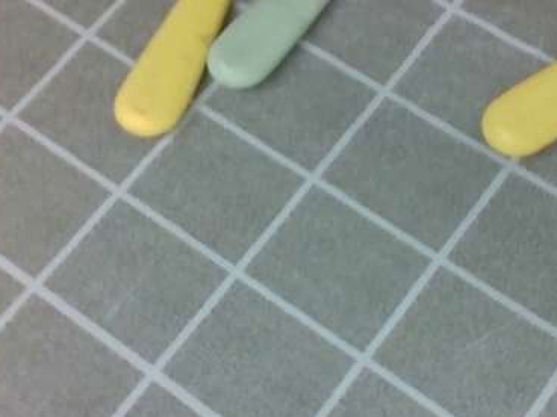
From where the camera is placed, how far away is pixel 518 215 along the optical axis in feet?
0.887

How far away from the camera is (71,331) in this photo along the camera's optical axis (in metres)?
0.271

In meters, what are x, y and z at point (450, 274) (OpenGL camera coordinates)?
(0.050, -0.019, -0.265)

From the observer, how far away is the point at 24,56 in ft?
1.036

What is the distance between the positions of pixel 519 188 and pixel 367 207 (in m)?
0.046

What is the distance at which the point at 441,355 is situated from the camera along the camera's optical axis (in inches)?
10.02

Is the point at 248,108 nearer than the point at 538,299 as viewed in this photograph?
No

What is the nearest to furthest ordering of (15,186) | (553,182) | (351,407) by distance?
(351,407)
(553,182)
(15,186)

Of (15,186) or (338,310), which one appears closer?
(338,310)

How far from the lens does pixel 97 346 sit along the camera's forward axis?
268mm

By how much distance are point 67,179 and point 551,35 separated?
0.525 feet

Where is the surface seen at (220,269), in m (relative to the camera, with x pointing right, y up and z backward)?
(-0.017, -0.018, -0.274)

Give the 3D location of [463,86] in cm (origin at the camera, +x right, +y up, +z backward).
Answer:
(5.9, 3.8, -29.1)

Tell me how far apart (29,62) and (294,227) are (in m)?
0.108

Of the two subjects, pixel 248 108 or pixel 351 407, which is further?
pixel 248 108

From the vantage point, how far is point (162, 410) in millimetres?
258

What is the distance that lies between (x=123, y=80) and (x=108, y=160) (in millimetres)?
29

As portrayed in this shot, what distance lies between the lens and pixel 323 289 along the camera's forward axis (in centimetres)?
26.7

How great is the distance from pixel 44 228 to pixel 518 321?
0.145m

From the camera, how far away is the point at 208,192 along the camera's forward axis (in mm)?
286

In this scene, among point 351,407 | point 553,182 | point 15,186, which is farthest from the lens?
point 15,186

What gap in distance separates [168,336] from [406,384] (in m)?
0.070

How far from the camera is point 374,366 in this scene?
255mm
